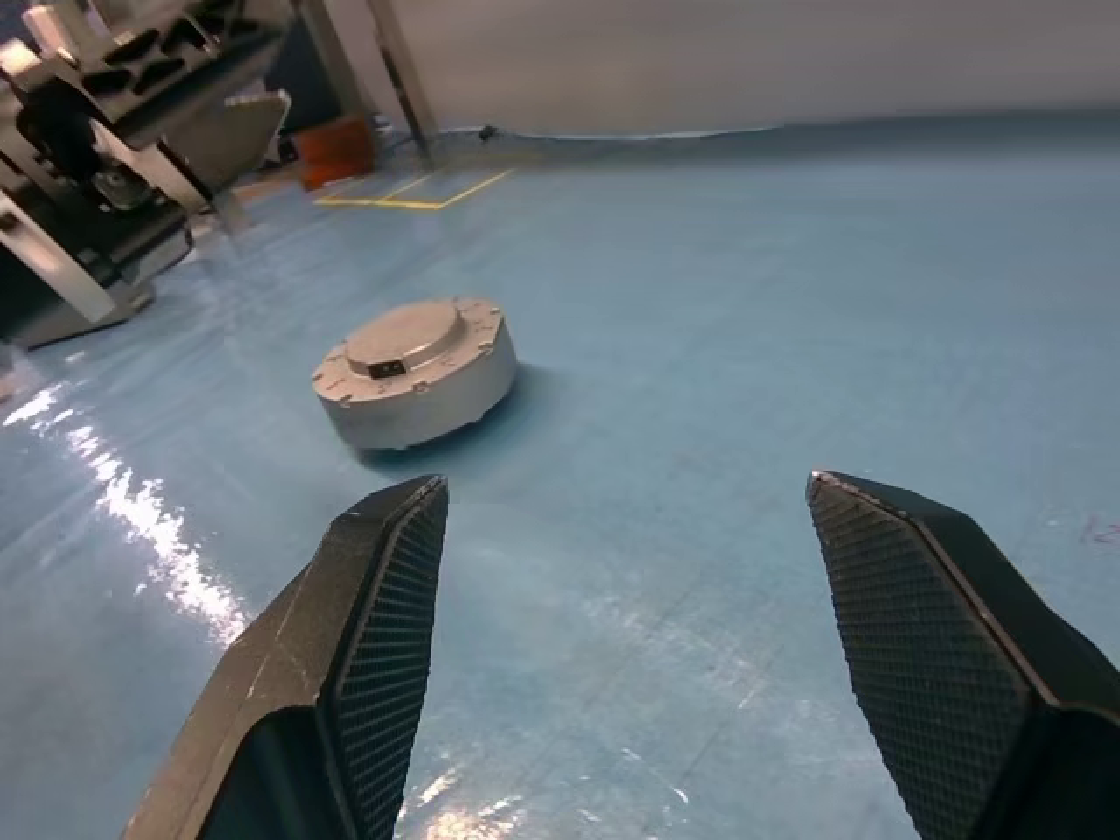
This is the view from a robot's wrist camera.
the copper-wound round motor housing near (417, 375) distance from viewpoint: 30 centimetres
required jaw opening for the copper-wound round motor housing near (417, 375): 9 centimetres
